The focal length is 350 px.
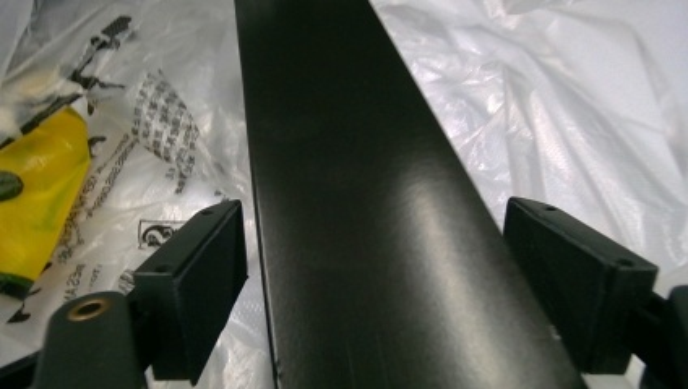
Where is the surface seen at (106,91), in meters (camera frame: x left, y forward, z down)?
(0.093, 0.138, -0.041)

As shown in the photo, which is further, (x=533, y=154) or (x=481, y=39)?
(x=481, y=39)

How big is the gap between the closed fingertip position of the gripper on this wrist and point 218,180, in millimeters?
65

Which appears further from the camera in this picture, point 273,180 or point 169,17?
point 169,17

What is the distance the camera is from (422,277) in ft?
0.204

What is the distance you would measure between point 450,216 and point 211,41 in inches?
6.39

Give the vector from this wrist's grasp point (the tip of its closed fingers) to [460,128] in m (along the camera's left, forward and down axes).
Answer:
(-0.044, 0.046, -0.036)

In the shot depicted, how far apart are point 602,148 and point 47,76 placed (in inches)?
8.58

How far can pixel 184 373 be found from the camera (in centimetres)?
6.5

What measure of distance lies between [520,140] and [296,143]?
109 millimetres

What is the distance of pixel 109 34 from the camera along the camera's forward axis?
0.144 m

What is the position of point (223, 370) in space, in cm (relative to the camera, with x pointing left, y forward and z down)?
(3.6, 10.4, 5.2)

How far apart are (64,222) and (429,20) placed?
0.204 meters

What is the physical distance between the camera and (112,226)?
0.419 ft

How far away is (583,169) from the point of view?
0.462 ft

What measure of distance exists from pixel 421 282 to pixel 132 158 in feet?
0.444

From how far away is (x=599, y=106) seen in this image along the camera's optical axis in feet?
0.541

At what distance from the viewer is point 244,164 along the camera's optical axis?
14.4cm

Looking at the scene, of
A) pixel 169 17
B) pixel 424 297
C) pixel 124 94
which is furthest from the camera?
pixel 169 17

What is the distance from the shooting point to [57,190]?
123 mm

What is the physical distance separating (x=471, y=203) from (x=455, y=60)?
13.8cm

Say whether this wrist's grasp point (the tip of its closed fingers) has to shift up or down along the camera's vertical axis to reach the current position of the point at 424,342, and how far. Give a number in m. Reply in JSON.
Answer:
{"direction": "down", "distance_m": 0.017}

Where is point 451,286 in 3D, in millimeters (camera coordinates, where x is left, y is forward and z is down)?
(-19, 61, 16)

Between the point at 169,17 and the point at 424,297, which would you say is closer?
the point at 424,297

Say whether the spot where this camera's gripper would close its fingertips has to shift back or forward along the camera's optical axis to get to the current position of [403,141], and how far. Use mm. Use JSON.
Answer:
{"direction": "back", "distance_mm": 31}

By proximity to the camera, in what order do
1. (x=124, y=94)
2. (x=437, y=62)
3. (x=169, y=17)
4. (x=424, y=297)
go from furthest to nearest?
(x=437, y=62) > (x=169, y=17) > (x=124, y=94) > (x=424, y=297)

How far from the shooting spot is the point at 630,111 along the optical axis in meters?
0.165
